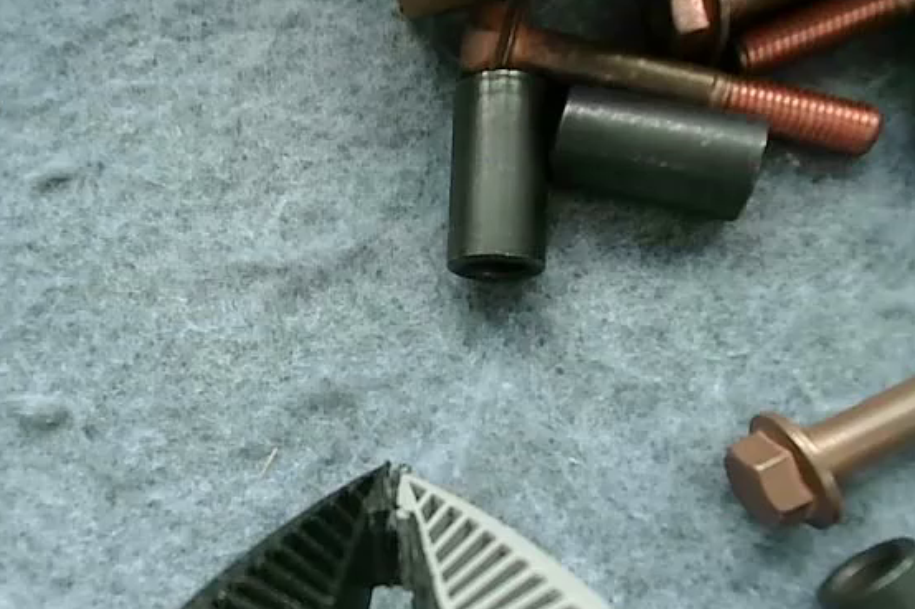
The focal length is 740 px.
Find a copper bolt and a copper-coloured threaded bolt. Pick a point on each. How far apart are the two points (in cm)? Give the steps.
Copper bolt: at (783, 469), depth ≈ 11.8 cm
Copper-coloured threaded bolt: at (846, 126), depth ≈ 13.0 cm
Offset across the image ≈ 6.0 cm
Depth offset = 13.0 - 11.8 = 1.2 cm
Total distance = sqrt(offset across the image^2 + depth offset^2) = sqrt(6.0^2 + 1.2^2) = 6.1 cm
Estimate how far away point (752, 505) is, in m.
0.125
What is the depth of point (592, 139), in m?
0.129
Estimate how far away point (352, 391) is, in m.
0.144
